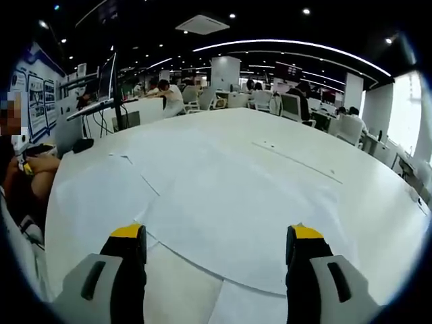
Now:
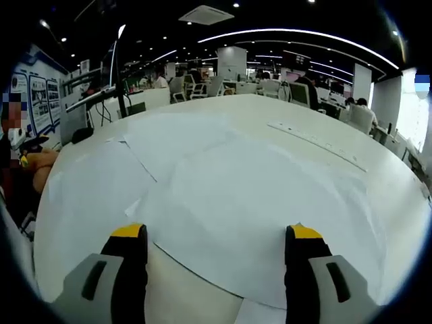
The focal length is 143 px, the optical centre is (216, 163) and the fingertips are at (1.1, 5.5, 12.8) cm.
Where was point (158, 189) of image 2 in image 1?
[160, 201]
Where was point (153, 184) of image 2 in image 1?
[155, 197]
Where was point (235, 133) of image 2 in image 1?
[223, 151]
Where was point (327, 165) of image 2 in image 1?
[302, 180]
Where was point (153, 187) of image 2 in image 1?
[156, 199]
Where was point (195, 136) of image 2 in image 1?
[188, 154]
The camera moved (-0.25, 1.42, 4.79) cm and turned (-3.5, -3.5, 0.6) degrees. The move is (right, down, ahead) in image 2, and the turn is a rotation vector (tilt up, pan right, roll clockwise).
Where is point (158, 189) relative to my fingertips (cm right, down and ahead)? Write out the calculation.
Same point in image 1: (160, 201)
Lens distortion: too large to triangulate
Estimated depth ~ 15.8 cm
Right of the camera ~ -6.9 cm
Down from the camera ~ 3.0 cm
From the fingertips = (right, down, depth) - fingertips = (-6.9, 3.0, 15.8) - (1.1, 5.5, 12.8) = (-8.0, -2.5, 3.0) cm
Between the fingers? no
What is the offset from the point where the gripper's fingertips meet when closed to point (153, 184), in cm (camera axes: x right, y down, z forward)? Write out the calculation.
Same point in image 1: (155, 197)
Lens distortion: too large to triangulate
Estimated depth ~ 16.6 cm
Right of the camera ~ -7.9 cm
Down from the camera ~ 2.6 cm
From the fingertips = (right, down, depth) - fingertips = (-7.9, 2.6, 16.6) - (1.1, 5.5, 12.8) = (-9.0, -2.9, 3.8) cm
Between the fingers? no
